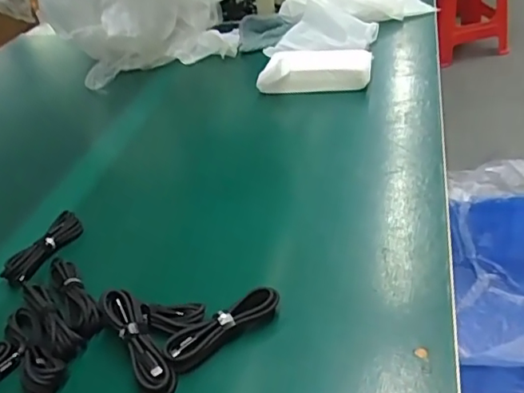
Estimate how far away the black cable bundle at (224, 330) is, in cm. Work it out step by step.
Endpoints: (167, 360), (278, 293)
True size ≈ 11.8 cm
Apparent size = sqrt((278 - 167)^2 + (360 - 293)^2) = 130 px
Focal length ≈ 530 px
Distance = focal length * true size / apparent size = 530 * 11.8 / 130 = 48.1 cm
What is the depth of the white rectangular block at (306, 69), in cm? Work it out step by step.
Endpoints: (259, 73), (370, 70)
True size ≈ 17.9 cm
Apparent size = sqrt((370 - 259)^2 + (73 - 70)^2) = 111 px
Distance = focal length * true size / apparent size = 530 * 17.9 / 111 = 85.5 cm
